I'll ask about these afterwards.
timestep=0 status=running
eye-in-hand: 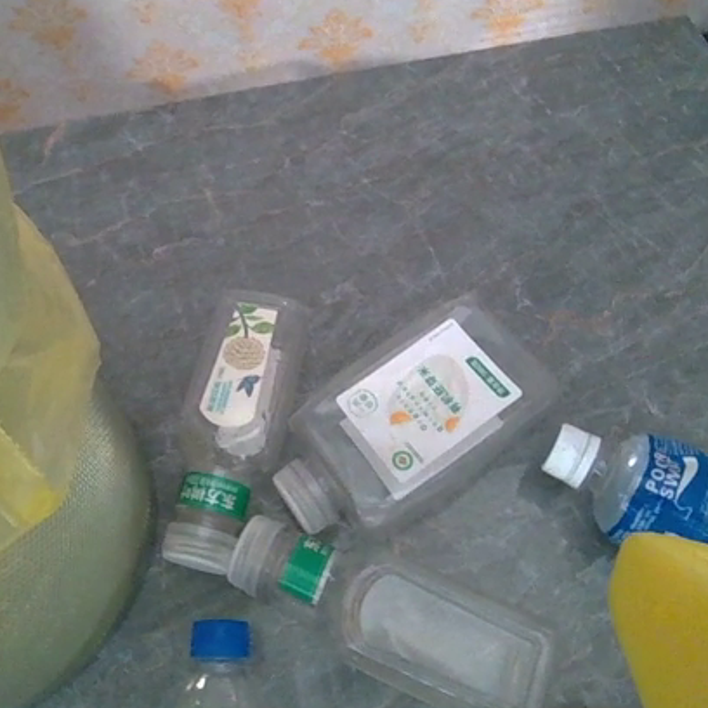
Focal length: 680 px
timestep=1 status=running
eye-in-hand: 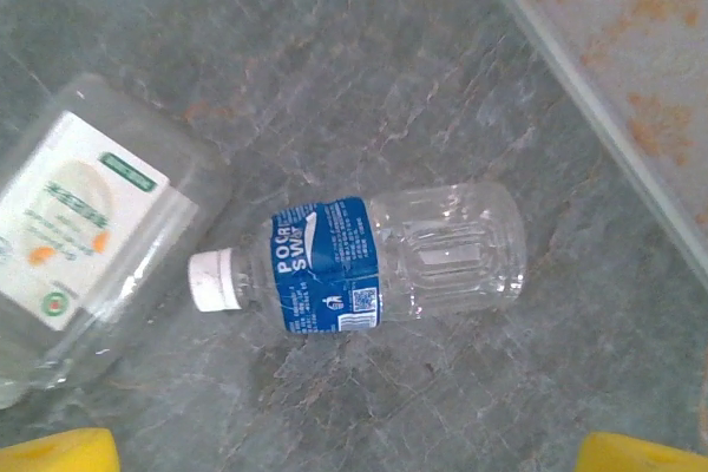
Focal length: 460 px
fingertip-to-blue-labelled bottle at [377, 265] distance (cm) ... 12.5
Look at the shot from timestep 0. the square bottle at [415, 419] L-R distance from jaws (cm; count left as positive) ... -7.8
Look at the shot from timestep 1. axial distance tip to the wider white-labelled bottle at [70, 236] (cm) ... 13.1
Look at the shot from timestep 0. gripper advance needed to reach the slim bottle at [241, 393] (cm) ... 25.8
